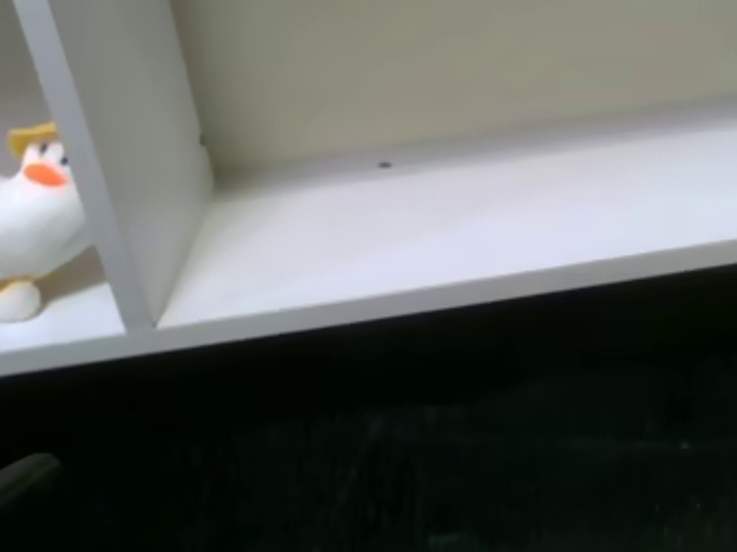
[INFO] camera-to-spot at pixel (x=106, y=379) distance (centimeters): 45.1
[INFO] farther from viewpoint the spot at pixel (x=612, y=539) vs the spot at pixel (x=674, y=326): spot at pixel (x=674, y=326)
[INFO] the spot at pixel (x=658, y=352) z-depth (centimeters): 39.3
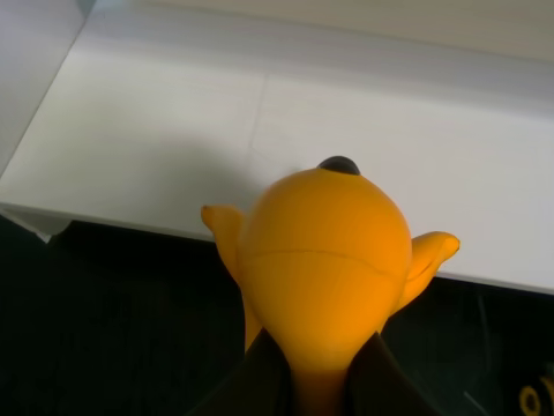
[INFO] camera-to-spot at pixel (x=16, y=192) distance (centimeters): 25.0
[INFO] the spot at pixel (x=547, y=384) z-depth (centimeters): 25.4
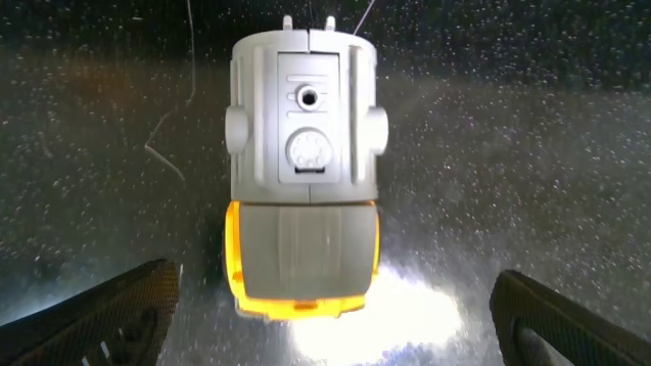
[INFO] camera-to-spot at pixel (x=285, y=35) distance (centimeters): 9.1
[INFO] the spot at pixel (x=448, y=250) z-depth (centimeters): 17.0
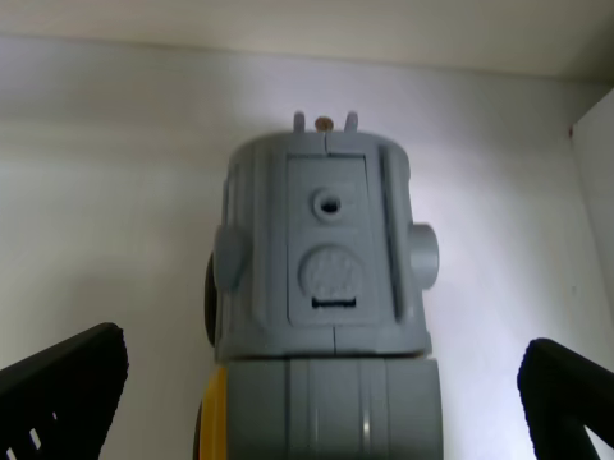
[INFO] camera-to-spot at pixel (x=495, y=211) distance (centimeters): 16.4
[INFO] the spot at pixel (x=161, y=427) z-depth (centimeters): 12.5
